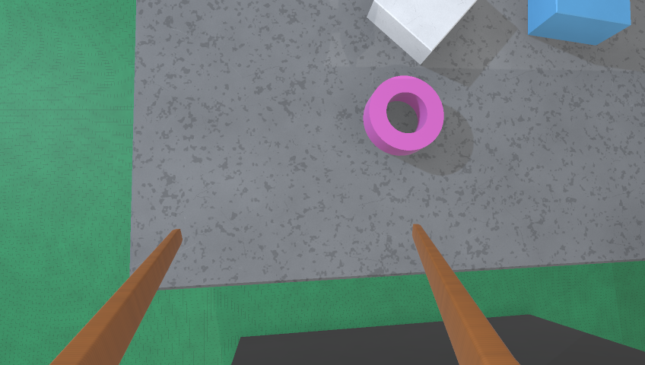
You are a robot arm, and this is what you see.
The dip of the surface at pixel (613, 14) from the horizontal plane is 0°.
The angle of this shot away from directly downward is 11°.
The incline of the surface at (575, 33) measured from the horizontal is 90°.
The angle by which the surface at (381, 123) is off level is 0°.
